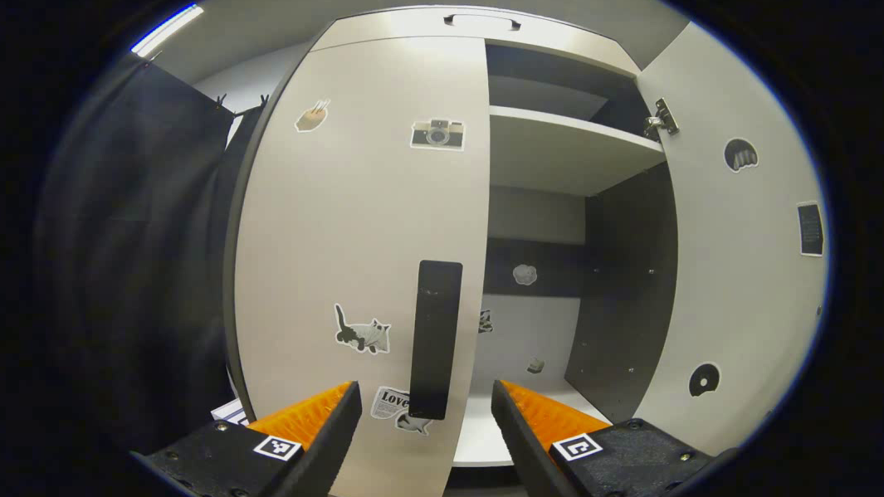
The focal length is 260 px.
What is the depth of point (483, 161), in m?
0.217
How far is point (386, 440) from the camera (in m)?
0.216
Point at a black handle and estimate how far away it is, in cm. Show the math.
Location: (440, 273)
Opposite edges: (413, 338), (455, 341)
Size in pixels = √((455 − 413)² + (341 − 338)²) = 42 px
Physical size ≈ 3.1 cm
Depth = focal length × physical size ÷ size in pixels = 260 × 3.1 ÷ 42 = 19.2 cm
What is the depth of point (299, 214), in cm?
22.8
